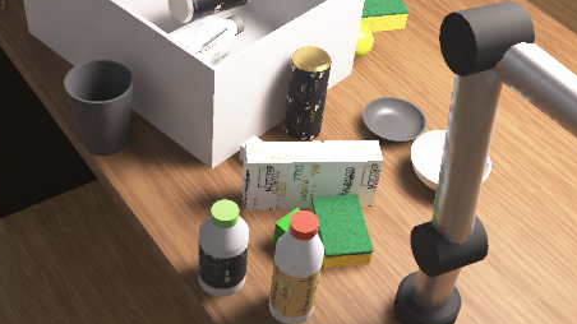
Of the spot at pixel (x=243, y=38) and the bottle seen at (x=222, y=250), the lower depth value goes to the bottle seen at (x=222, y=250).
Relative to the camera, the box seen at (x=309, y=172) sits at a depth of 996 mm.
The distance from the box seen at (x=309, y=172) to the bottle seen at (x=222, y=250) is 173 mm.
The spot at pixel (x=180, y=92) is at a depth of 1037 mm.
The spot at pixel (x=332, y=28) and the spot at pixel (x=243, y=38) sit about 207 mm from each other.
